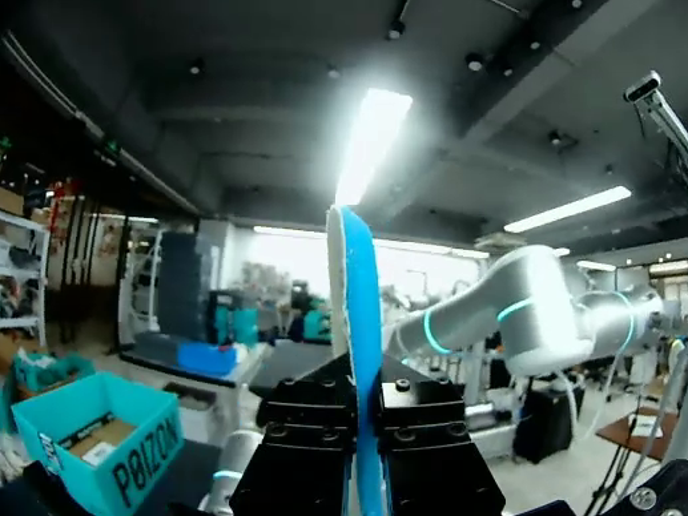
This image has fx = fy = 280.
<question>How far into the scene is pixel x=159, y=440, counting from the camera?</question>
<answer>roughly 0.431 m</answer>
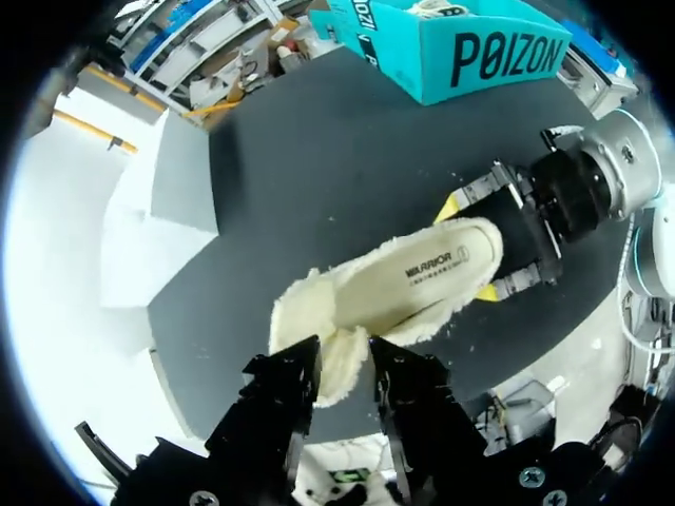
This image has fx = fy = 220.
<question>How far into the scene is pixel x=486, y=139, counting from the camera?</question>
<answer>roughly 0.232 m</answer>
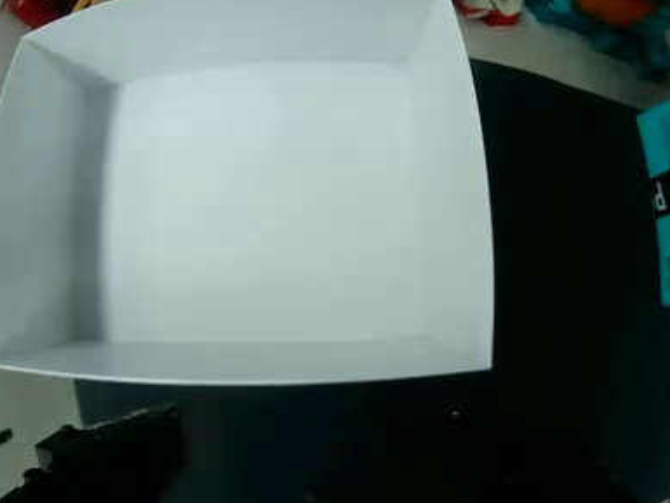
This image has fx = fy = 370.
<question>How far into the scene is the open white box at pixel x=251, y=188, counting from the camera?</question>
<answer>roughly 0.344 m</answer>
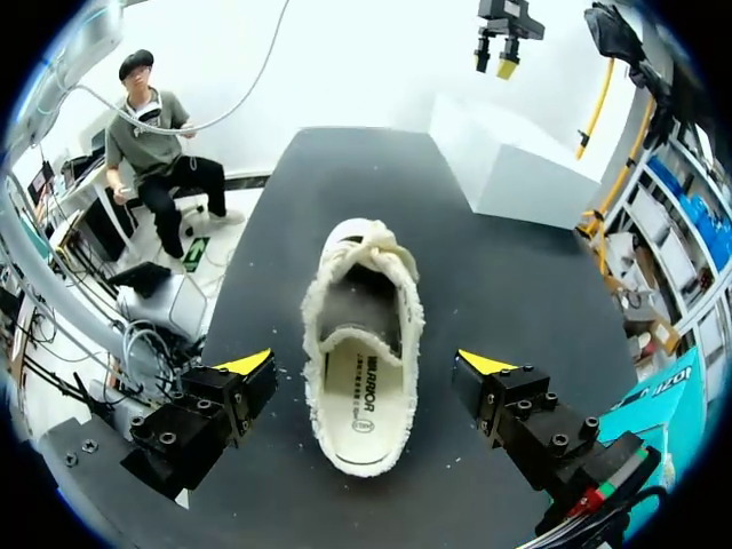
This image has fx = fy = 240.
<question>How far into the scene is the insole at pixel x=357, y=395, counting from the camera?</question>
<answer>roughly 0.180 m</answer>
